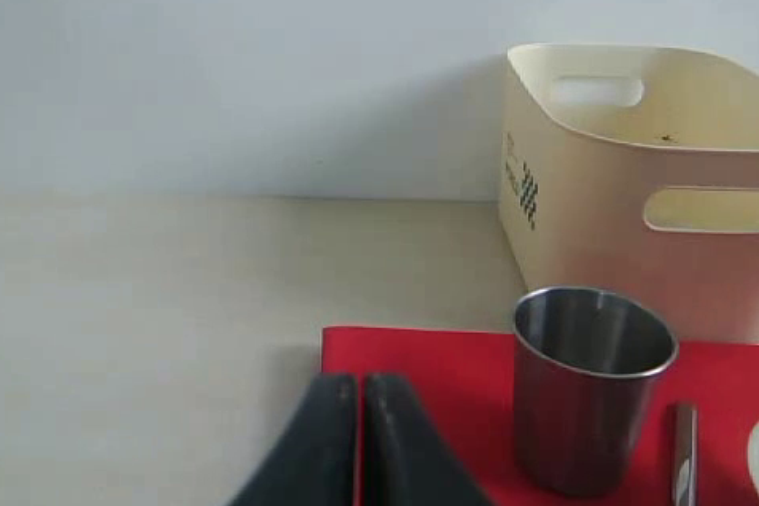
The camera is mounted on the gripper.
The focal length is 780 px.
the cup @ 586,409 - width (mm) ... 64
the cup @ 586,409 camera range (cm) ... 35.5
